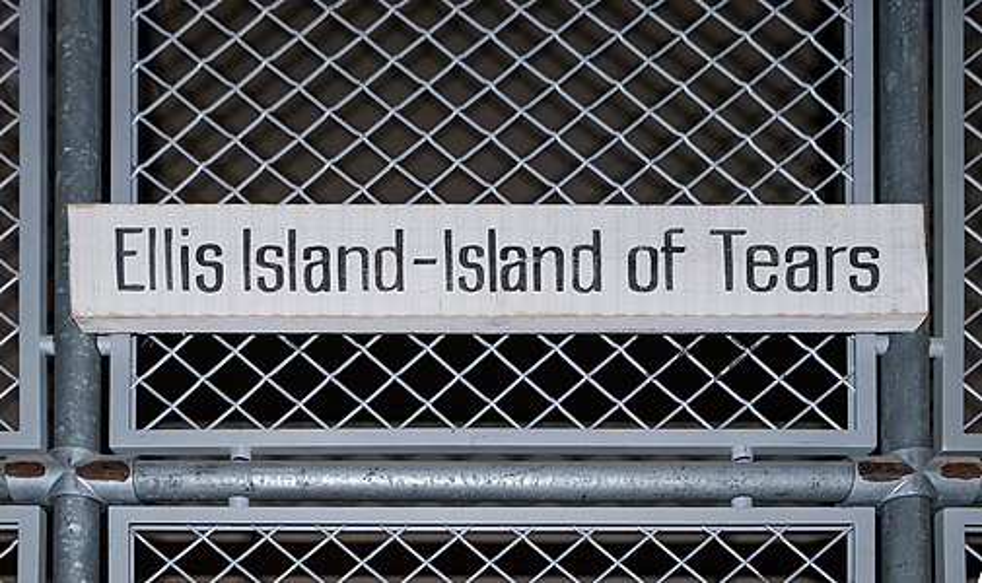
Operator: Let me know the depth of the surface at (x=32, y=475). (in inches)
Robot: 84.8 in
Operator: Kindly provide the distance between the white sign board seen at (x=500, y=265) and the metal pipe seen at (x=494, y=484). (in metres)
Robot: 0.253 m
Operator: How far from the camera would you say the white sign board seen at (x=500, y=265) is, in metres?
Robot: 2.104 m
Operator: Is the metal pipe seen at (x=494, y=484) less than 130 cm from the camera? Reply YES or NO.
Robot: NO
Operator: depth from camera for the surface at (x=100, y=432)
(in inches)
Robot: 86.5 in
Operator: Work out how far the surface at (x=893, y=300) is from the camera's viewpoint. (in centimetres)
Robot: 210.9 cm
